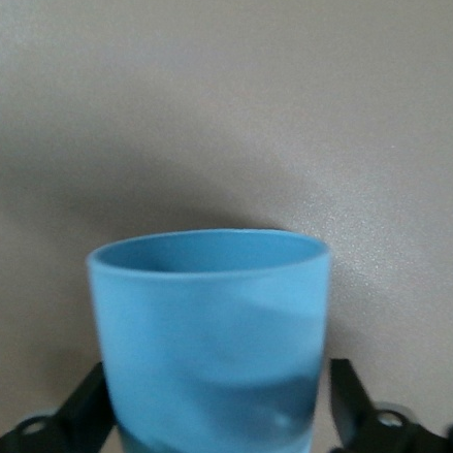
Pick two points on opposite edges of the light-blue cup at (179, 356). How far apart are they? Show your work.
Actual size ≈ 7.2 cm
Opposite edges: (102, 356), (321, 356)
Apparent size = 321 - 102 = 219 px
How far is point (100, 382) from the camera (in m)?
0.140
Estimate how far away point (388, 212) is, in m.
0.173
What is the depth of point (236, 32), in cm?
16.7
